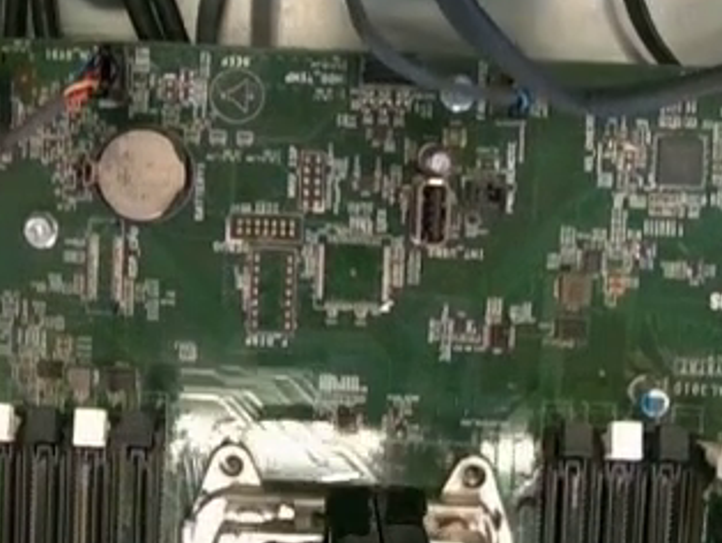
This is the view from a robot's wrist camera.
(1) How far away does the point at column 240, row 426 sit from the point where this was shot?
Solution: 0.215 m
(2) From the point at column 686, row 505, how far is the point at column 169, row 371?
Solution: 0.121 m
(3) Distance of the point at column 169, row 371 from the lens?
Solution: 0.213 m
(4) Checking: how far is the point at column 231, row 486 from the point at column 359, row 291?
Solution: 0.054 m
